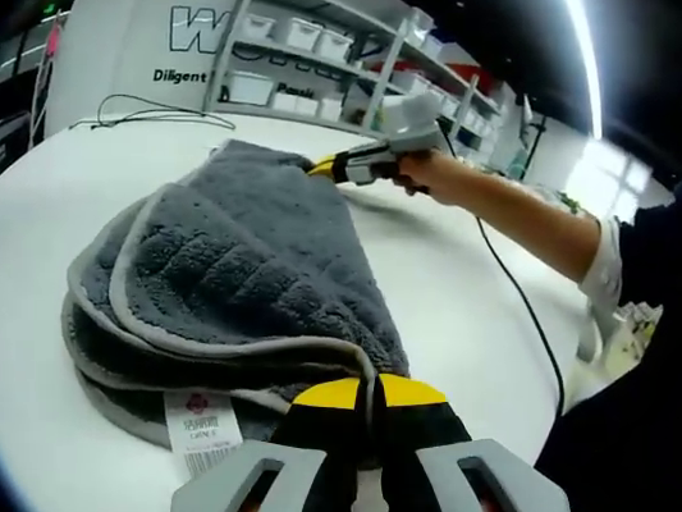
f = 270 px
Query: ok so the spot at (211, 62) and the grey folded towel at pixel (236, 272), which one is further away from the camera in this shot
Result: The spot at (211, 62) is farther.
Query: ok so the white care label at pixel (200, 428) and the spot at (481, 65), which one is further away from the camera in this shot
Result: The spot at (481, 65) is farther.
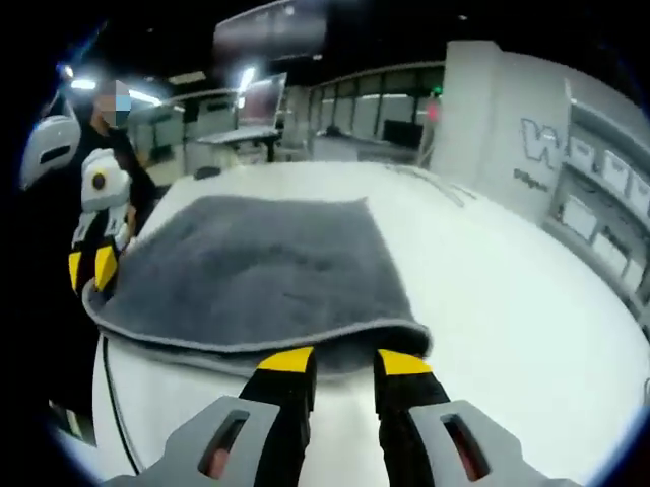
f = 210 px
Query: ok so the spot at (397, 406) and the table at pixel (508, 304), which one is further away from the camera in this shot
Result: The table at pixel (508, 304) is farther.
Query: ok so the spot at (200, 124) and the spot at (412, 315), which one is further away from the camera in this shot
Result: The spot at (200, 124) is farther.
